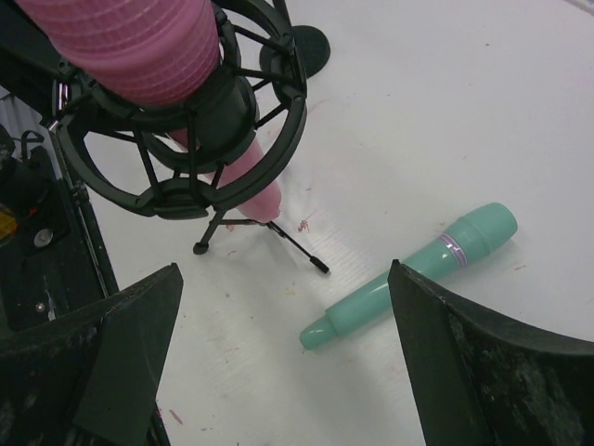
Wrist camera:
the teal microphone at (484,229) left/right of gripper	Right.
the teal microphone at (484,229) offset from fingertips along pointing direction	133 mm.
